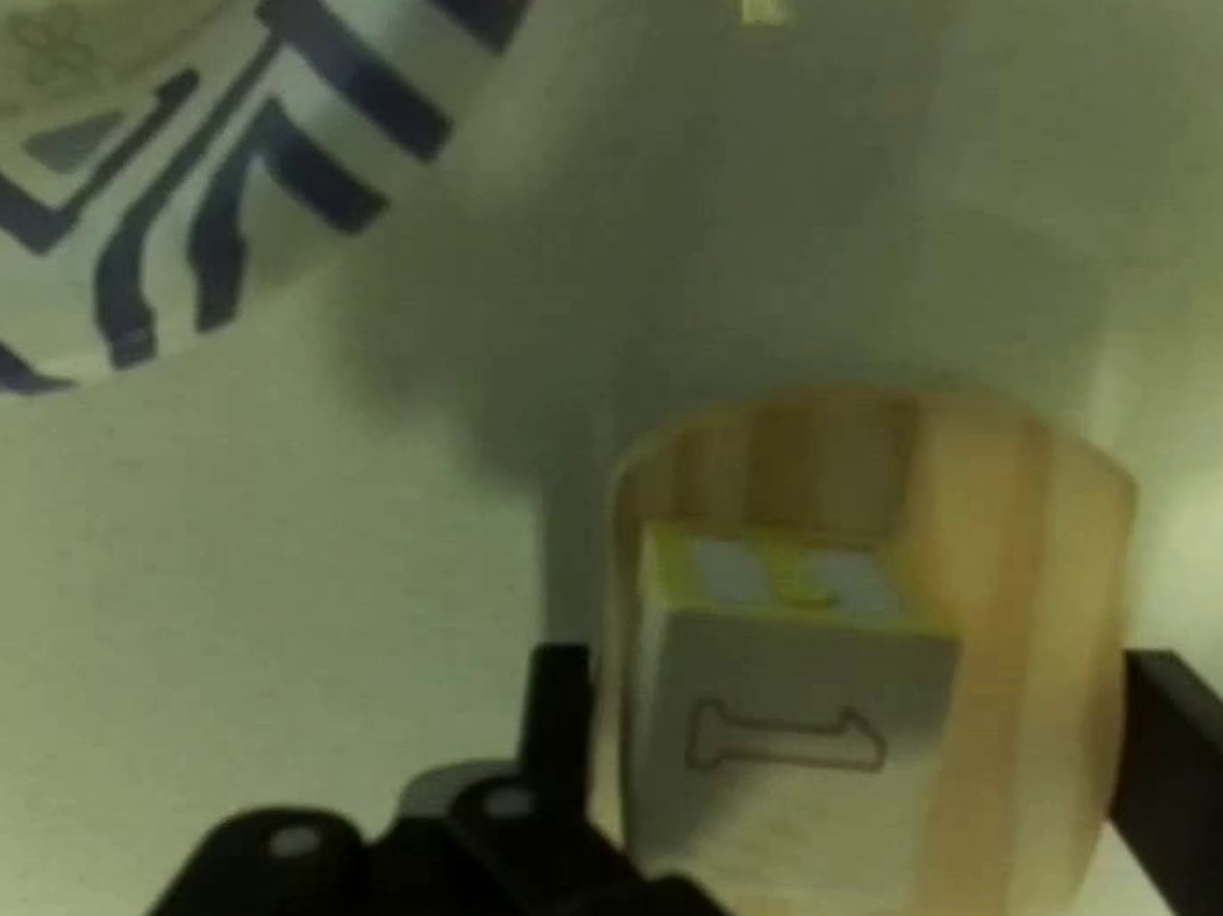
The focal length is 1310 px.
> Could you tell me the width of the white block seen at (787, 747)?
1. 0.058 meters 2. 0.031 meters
2.
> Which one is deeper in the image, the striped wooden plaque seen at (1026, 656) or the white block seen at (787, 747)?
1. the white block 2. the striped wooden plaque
2.
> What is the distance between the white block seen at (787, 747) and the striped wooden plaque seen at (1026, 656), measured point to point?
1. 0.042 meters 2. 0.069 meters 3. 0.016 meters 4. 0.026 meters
1.
